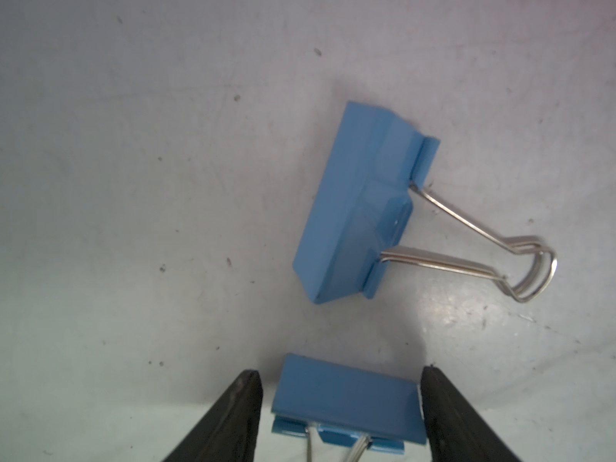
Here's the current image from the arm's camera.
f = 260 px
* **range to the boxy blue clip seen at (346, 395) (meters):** 0.09
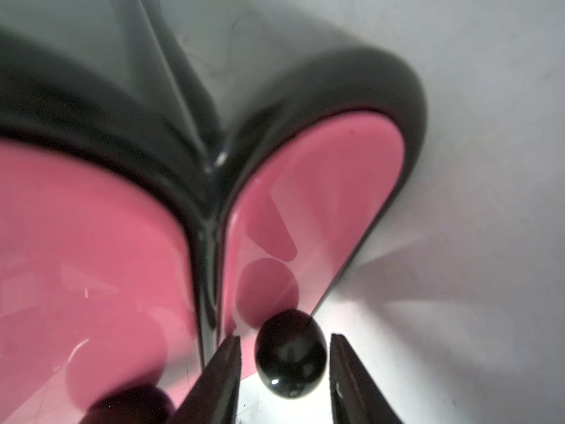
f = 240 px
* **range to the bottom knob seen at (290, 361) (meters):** 0.09
